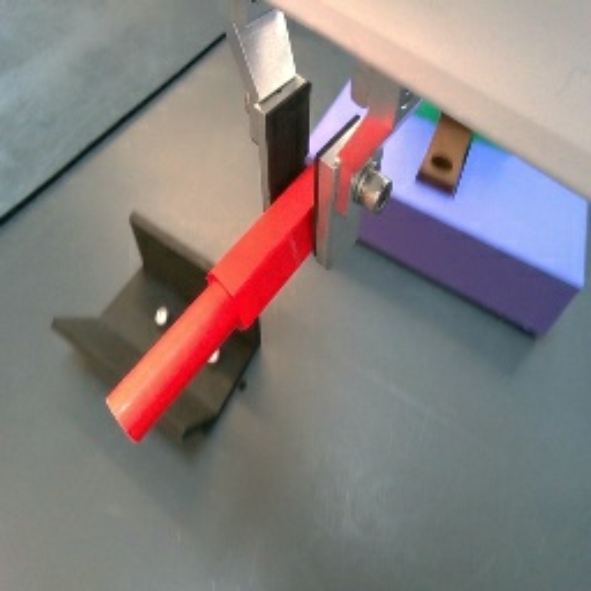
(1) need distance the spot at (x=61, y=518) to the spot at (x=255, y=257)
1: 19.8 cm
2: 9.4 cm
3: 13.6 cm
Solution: 1
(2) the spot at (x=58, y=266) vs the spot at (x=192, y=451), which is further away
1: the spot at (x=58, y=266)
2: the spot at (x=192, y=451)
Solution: 1
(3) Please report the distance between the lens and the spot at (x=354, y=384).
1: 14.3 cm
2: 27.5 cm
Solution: 2
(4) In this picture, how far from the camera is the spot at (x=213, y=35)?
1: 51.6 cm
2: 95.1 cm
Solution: 1
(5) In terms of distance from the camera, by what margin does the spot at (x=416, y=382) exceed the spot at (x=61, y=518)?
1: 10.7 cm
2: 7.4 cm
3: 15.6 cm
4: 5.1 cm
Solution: 4
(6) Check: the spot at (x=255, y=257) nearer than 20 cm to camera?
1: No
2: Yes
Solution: 2
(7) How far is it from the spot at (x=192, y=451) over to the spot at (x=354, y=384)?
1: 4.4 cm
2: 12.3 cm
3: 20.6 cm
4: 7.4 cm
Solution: 2
